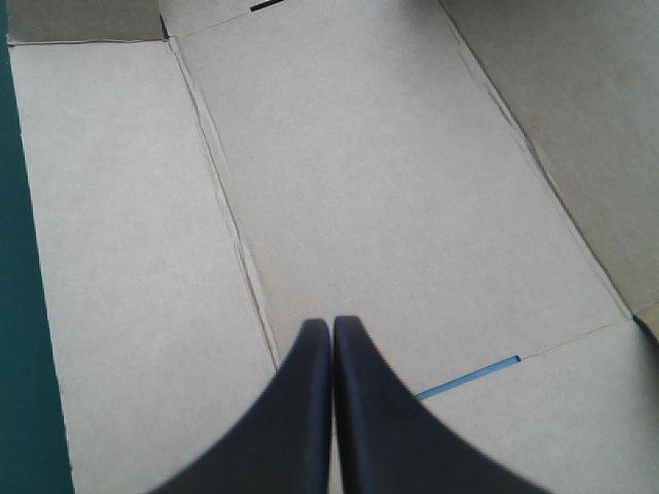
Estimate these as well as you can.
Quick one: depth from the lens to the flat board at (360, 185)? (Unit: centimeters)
Looks like 31 cm.
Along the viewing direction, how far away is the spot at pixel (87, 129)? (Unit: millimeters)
Depth: 322 mm.
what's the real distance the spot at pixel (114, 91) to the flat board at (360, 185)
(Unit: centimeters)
Somewhere around 17 cm.
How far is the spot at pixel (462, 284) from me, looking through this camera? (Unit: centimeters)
The depth is 28 cm.
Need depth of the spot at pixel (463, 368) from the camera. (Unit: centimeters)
27 cm, roughly.
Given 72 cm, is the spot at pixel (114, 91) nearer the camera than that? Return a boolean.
True
